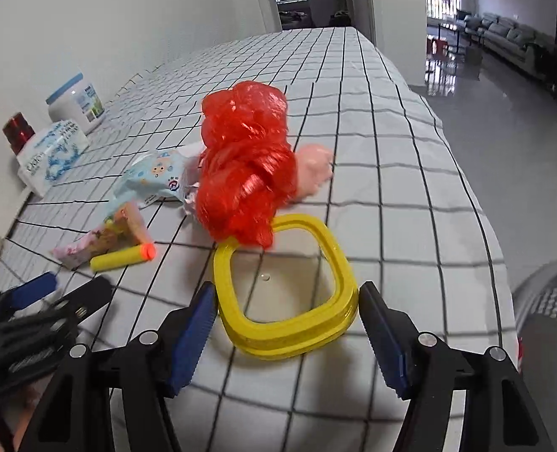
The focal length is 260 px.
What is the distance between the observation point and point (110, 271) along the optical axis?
190 mm

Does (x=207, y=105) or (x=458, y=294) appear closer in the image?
(x=458, y=294)

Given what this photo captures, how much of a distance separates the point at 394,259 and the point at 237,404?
0.413 feet

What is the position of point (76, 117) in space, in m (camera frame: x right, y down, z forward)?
(-0.490, -0.263, 0.443)

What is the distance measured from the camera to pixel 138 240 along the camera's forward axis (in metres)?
0.188

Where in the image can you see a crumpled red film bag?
[244,172]

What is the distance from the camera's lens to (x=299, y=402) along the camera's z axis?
0.110 meters

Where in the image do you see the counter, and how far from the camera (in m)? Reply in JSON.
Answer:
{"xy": [413, 213], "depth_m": 0.167}

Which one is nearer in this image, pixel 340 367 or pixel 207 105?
pixel 340 367

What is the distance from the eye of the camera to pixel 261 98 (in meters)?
0.159

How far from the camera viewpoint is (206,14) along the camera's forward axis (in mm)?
1171

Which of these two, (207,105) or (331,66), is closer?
(207,105)

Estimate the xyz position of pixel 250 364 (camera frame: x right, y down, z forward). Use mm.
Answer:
(-16, 76, 127)

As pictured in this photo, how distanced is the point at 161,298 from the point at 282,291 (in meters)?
0.087

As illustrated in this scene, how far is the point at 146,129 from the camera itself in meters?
0.364

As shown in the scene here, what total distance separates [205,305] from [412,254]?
0.125m

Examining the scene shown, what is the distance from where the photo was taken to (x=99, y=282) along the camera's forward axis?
0.135 meters

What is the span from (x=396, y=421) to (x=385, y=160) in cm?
19.7

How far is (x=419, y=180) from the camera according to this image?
0.186 m
